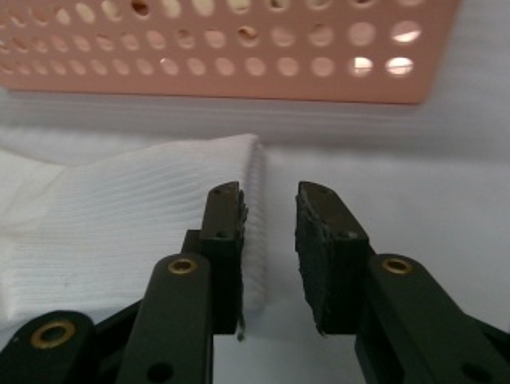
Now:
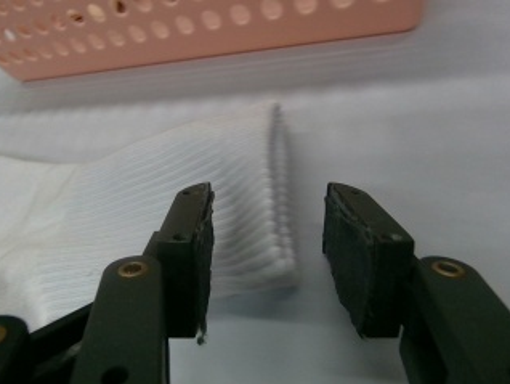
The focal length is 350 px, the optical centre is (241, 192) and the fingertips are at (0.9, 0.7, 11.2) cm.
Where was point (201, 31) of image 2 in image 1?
[212, 74]
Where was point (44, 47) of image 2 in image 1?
[39, 63]
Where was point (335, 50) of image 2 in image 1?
[345, 112]
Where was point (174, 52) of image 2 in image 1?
[179, 88]
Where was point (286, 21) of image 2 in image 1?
[300, 79]
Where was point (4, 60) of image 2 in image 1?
out of view
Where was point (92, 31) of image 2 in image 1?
[96, 57]
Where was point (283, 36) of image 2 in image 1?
[294, 91]
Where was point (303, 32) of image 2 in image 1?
[315, 91]
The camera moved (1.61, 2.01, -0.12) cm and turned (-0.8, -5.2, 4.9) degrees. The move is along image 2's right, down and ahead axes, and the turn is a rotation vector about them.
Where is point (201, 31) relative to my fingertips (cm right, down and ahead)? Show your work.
Match in image 1: (212, 74)
Lens distortion: small
Corrected for the turn = (212, 74) rotated by (0.8, 5.2, -4.9) degrees = (234, 71)
Shift in y = 71 - 31 = 40 px
Pixels from centre = 71 - 192 = -121 px
Depth = (focal length × move down - pixels from centre × move ahead) / shift = (350 × 2.01 - (-121) × (-0.12)) / 40 = (703.5 - 14.52) / 40 = 688.98 / 40 = 17.2 cm
Right of the camera = (x - centre x) × depth / focal length = (201 - 241) × 17.2 / 350 = -2.0 cm
Down from the camera = (y - centre y) × depth / focal length = (31 - 192) × 17.2 / 350 = -7.9 cm
Offset = (right, down, depth) - fingertips = (-2.0, -7.9, 17.2) - (0.9, 0.7, 11.2) = (-2.9, -8.6, 6.0) cm
Between the fingers? no
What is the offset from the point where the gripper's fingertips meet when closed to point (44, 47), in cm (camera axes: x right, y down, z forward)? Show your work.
Match in image 1: (39, 63)
Lens distortion: small
Corrected for the turn = (39, 63) rotated by (0.8, 5.2, -4.9) degrees = (69, 79)
Shift in y = 79 - 47 = 32 px
Pixels from centre = 79 - 192 = -113 px
Depth = (focal length × move down - pixels from centre × move ahead) / shift = (350 × 2.01 - (-113) × (-0.12)) / 32 = (703.5 - 13.56) / 32 = 689.94 / 32 = 21.6 cm
Right of the camera = (x - centre x) × depth / focal length = (44 - 241) × 21.6 / 350 = -12.2 cm
Down from the camera = (y - centre y) × depth / focal length = (47 - 192) × 21.6 / 350 = -8.9 cm
Offset = (right, down, depth) - fingertips = (-12.2, -8.9, 21.6) - (0.9, 0.7, 11.2) = (-13.1, -9.6, 10.4) cm
Between the fingers? no
